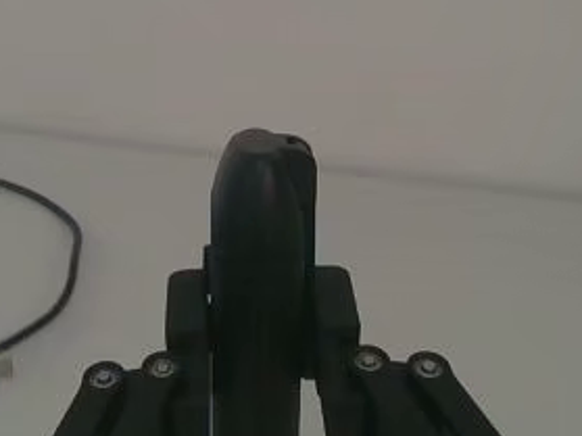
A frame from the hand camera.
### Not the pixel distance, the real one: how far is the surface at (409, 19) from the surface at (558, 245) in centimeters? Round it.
16 centimetres.

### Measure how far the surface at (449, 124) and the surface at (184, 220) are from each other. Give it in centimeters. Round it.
18 centimetres.

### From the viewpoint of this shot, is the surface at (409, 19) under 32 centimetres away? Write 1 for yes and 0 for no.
0

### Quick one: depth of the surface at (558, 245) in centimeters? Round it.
43 centimetres.

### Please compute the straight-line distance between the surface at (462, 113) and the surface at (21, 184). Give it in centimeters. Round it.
27 centimetres.

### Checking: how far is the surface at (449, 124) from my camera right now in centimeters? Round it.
52 centimetres.

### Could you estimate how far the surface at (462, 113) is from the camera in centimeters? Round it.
52 centimetres.

